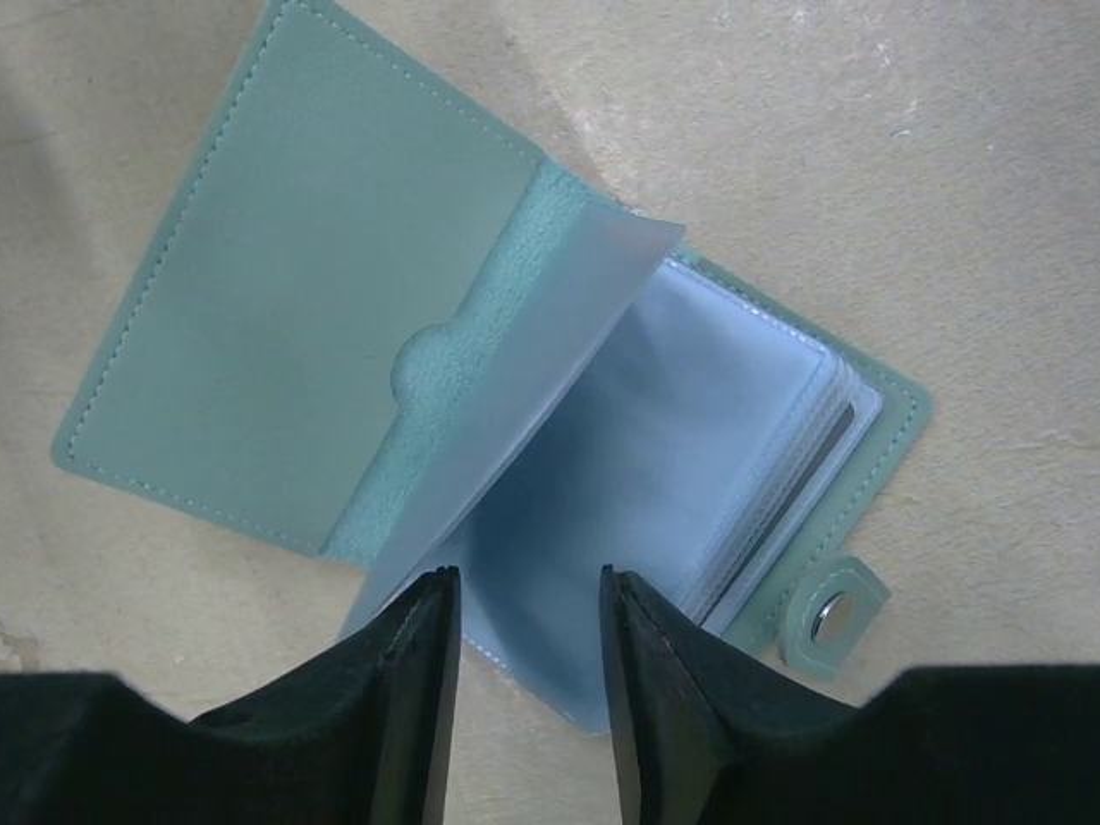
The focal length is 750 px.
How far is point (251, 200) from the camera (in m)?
0.14
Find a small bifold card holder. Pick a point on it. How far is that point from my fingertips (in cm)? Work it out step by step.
Where the fingertips would meet: at (528, 604), depth ≈ 14.6 cm
Small bifold card holder: at (433, 370), depth ≈ 17.3 cm
Ahead = object depth - fingertip depth = 17.3 - 14.6 = 2.7 cm
Right of the fingertips ≈ -2.2 cm
Down from the fingertips ≈ -4.8 cm
Distance = √(ahead² + right² + down²) = √(2.7² + (-2.2)² + (-4.8)²) = 5.9 cm
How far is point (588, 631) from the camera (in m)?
0.16
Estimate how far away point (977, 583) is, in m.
0.16
